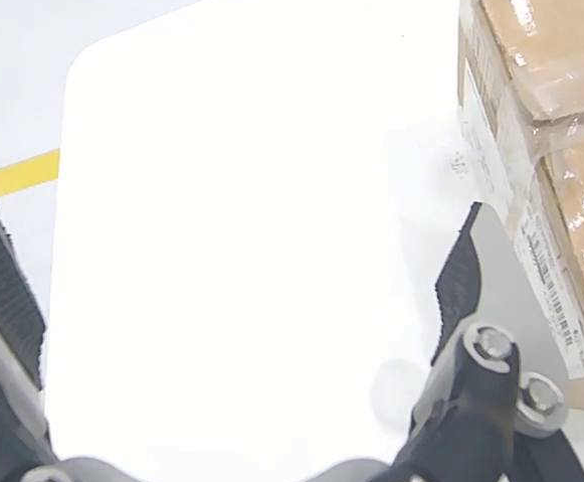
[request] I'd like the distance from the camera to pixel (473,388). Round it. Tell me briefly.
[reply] The camera sees pixel (473,388) at a depth of 9cm.
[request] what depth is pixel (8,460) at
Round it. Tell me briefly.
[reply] The camera is separated from pixel (8,460) by 7cm.
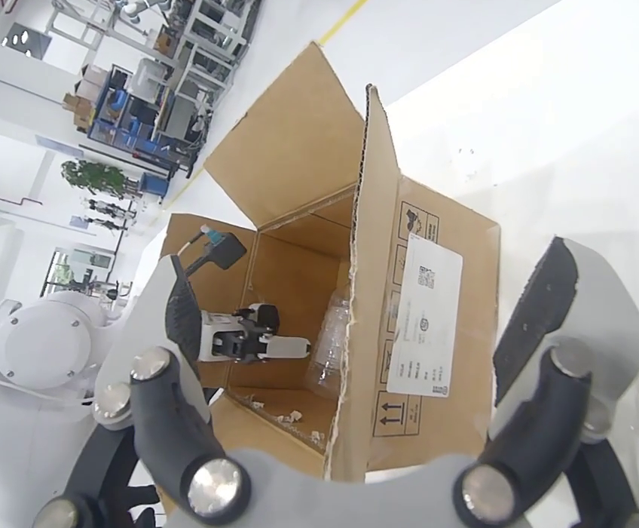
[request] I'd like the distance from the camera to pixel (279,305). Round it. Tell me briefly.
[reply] The camera sees pixel (279,305) at a depth of 55cm.
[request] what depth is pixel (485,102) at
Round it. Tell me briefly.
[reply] The camera is separated from pixel (485,102) by 43cm.
